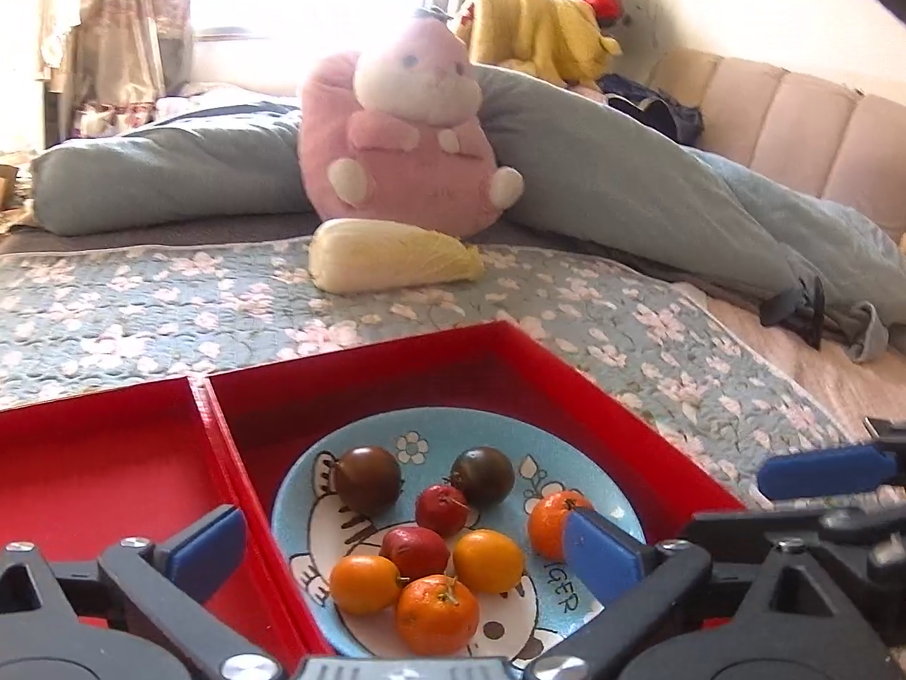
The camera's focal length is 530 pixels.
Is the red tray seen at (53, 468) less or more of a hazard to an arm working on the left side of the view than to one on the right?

More

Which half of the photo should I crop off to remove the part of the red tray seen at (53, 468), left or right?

Left

